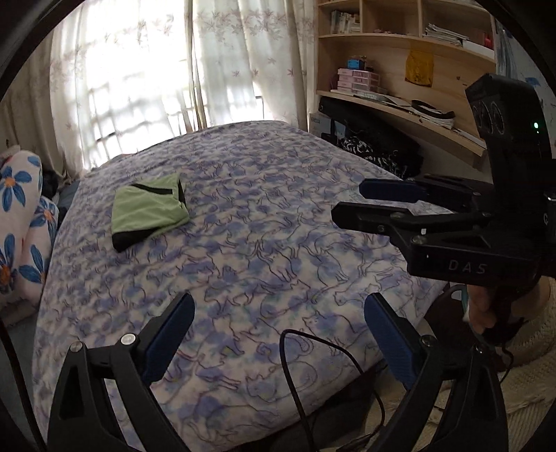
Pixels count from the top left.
depth to the spot at (x=178, y=335) (millimetres): 92
the spot at (x=418, y=99) vs the spot at (x=228, y=408) depth delta (millimetres): 666
depth to the spot at (x=264, y=158) (millimetres): 910
